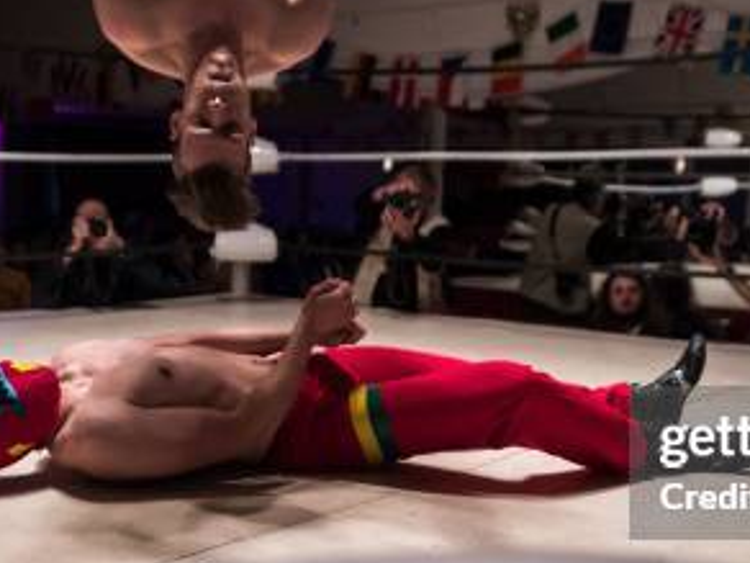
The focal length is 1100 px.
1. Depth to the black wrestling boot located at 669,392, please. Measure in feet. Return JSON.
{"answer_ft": 9.6}
